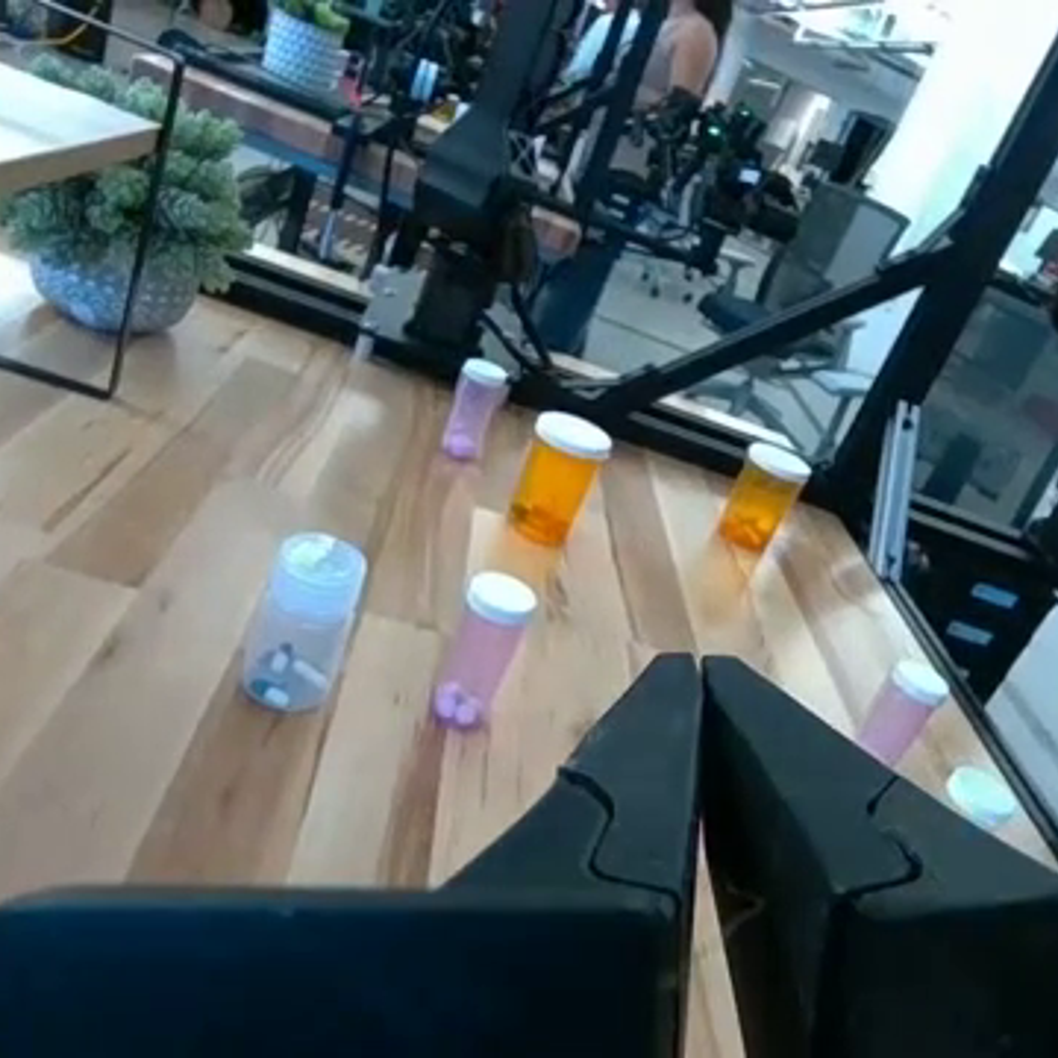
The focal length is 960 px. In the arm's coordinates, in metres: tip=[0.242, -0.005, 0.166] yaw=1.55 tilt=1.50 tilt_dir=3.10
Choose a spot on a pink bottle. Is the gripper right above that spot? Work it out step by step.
Pink bottle: at (498, 601)
Where the gripper would land: below the picture
Error right in the picture: about -0.016 m
Error up in the picture: about 0.240 m
Picture right, in the arm's axes = (cos(yaw), sin(yaw)) = (cos(1.55), sin(1.55)) = (0.021, 1.000)
Picture up, in the arm's axes = (-sin(yaw), cos(yaw)) = (-1.000, 0.021)
Move = error right * picture right + error up * picture up = -0.016 * (0.021, 1.000) + 0.240 * (-1.000, 0.021) = (-0.240, -0.011) m
New position = tip + move = (0.242, -0.005) + (-0.240, -0.011) = (0.002, -0.016) m
Distance to move = sqrt((-0.240)^2 + (-0.011)^2) = 0.240 m
Lined up (within 0.02 m)? 0.240 >= 0.02, so no
